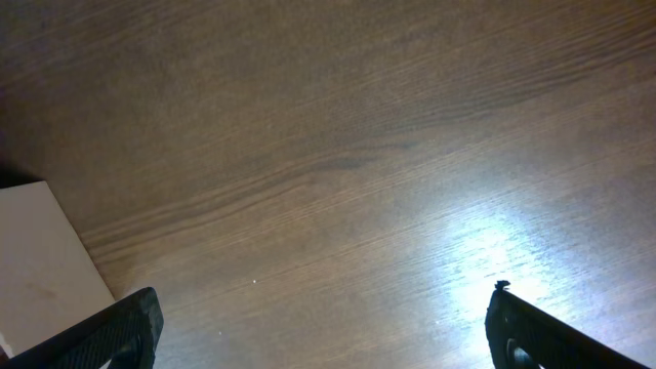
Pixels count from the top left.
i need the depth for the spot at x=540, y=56 294 mm
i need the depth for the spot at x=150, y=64 288 mm
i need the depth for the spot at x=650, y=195 320 mm
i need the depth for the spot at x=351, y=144 304 mm
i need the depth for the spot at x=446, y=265 328 mm
